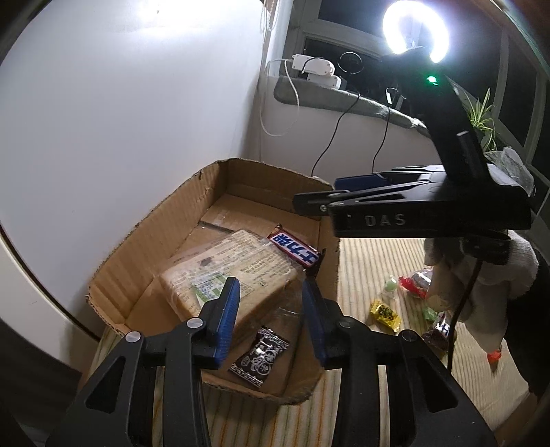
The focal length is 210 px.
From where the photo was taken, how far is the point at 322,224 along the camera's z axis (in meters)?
0.281

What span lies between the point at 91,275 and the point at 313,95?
0.602 meters

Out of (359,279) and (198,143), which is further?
(198,143)

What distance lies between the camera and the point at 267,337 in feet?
0.513

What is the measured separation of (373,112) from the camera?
0.475 meters

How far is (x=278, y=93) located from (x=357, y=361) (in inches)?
23.69

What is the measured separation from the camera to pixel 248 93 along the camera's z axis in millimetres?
442

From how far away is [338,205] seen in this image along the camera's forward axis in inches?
4.31

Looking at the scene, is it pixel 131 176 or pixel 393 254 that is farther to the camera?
pixel 393 254

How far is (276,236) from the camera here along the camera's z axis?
0.232m

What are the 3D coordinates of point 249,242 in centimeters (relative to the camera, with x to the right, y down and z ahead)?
(-2.1, 1.4, 20.6)

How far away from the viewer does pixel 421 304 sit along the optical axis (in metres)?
0.215

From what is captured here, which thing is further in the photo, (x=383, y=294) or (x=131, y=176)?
(x=383, y=294)

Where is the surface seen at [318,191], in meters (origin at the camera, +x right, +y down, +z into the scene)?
(0.064, -0.051, 0.279)

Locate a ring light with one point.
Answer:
[416, 29]

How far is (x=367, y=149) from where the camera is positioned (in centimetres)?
54.0

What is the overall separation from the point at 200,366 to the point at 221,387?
3.8 cm

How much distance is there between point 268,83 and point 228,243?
0.505 m
